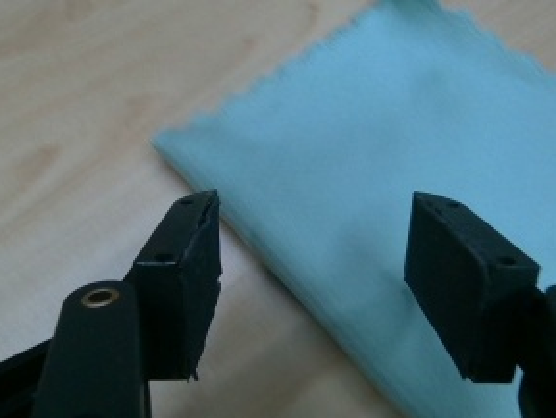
> At what distance from the camera does the point at (358, 384) appear?
~113 mm
> Camera-to-point at (426, 359) range?
~97 mm
> Compute the depth of the point at (299, 289) in camera coordinates.
~120 mm
> Depth reading at the point at (470, 374)?
~74 mm
> Find the distance between the point at (456, 122) and the point at (462, 33).
~45 mm
